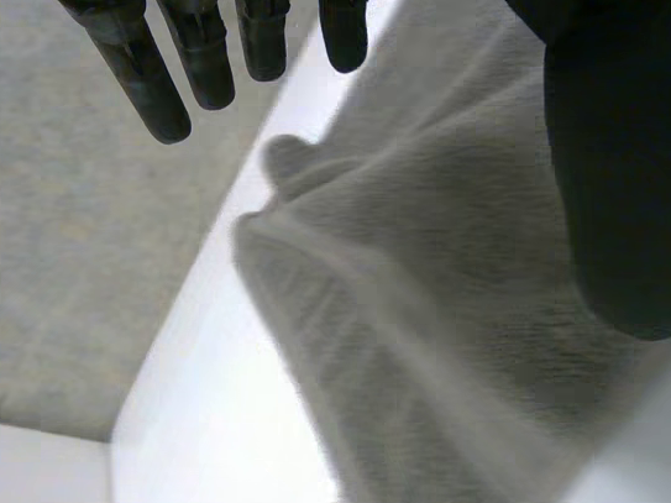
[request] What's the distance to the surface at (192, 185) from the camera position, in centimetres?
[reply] 66.3 centimetres
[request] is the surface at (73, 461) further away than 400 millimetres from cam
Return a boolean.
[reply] true
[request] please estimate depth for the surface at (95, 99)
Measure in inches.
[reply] 23.3 inches
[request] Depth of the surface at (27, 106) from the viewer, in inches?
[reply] 22.3 inches
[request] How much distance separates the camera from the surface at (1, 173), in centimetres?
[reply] 56.8 centimetres
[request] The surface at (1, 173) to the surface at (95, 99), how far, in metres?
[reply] 0.135 metres
